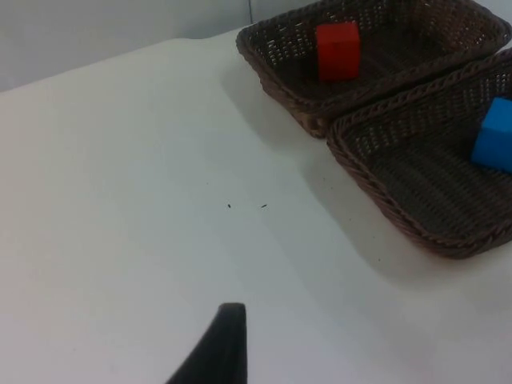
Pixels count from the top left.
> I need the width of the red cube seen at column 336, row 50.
~4.9 cm.
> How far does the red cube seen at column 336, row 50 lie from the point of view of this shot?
~58.1 cm.
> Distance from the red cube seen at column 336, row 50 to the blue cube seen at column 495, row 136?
~20.6 cm.
